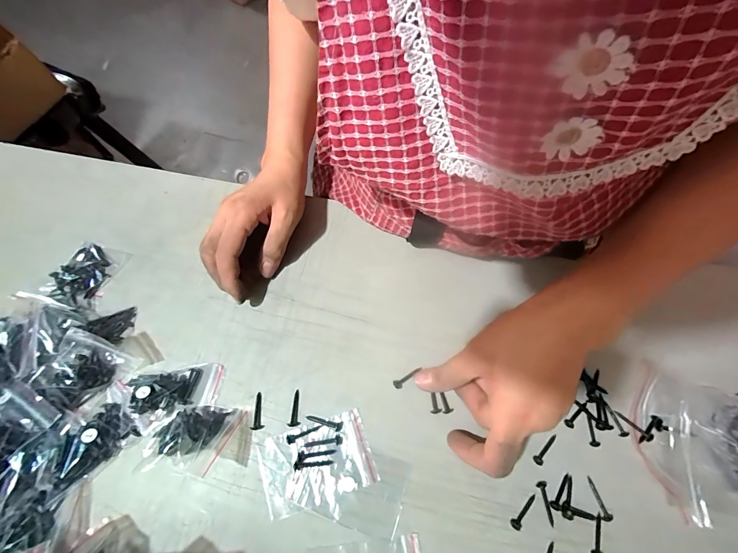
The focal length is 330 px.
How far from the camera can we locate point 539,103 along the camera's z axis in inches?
6.37

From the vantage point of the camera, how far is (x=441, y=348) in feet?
1.023

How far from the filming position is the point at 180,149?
160.5 centimetres

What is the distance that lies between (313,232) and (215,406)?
198mm

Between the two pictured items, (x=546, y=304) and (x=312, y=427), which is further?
(x=312, y=427)

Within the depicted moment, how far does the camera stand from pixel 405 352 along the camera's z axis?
312 millimetres

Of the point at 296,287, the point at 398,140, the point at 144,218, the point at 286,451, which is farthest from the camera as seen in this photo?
the point at 144,218

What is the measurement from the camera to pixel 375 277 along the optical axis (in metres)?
0.349

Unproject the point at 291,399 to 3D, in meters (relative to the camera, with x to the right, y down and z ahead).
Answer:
(-0.070, 0.111, 0.294)

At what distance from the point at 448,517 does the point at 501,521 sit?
4.1cm

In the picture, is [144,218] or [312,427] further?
[144,218]

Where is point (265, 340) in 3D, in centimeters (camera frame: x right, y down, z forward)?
(-10.2, 6.3, 32.1)

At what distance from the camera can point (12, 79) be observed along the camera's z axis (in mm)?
734

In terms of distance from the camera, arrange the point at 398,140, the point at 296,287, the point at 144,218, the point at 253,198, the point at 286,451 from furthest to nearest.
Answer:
the point at 144,218
the point at 296,287
the point at 253,198
the point at 286,451
the point at 398,140

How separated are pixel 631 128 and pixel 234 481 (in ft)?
1.177

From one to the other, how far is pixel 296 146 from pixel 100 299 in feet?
0.849

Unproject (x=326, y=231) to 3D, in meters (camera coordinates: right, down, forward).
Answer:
(-0.049, -0.051, 0.371)

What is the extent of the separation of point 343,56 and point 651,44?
0.142 m

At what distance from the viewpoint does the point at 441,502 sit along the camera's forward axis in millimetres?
265

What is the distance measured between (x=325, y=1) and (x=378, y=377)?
0.273 meters

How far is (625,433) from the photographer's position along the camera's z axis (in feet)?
0.920

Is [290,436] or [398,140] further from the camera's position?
[290,436]

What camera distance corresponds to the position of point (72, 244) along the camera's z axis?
14.48 inches
